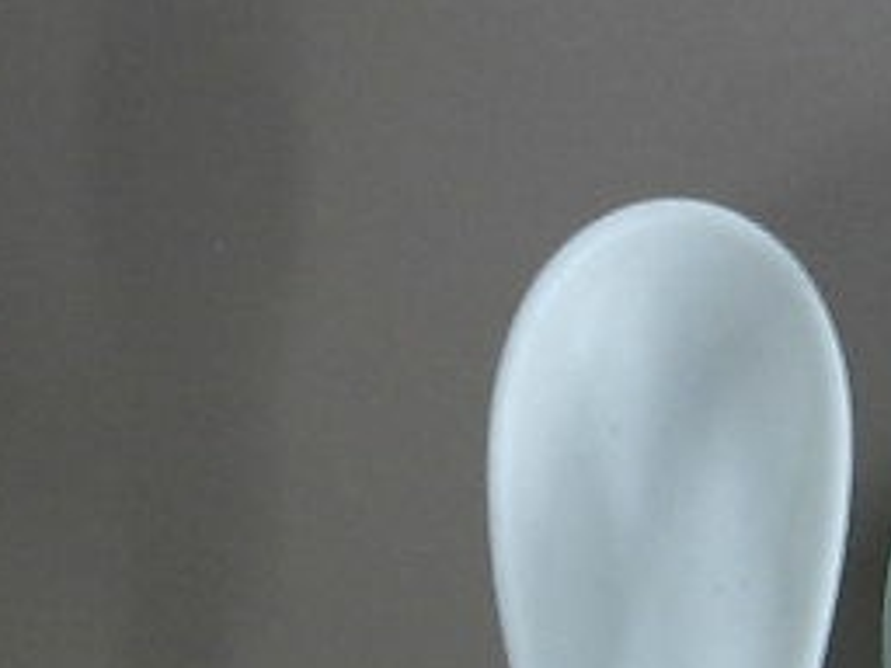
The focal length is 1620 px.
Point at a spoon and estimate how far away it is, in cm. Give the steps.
Pixel: (673, 443)
Endpoints: (506, 634), (826, 634)
Apparent span = 826 - 506 = 320 px
Real span: about 3.4 cm
Distance = focal length * real span / apparent span = 1620 * 3.4 / 320 = 17.2 cm
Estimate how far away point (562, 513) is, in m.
0.172
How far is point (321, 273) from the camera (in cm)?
28.1
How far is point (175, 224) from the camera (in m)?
0.279
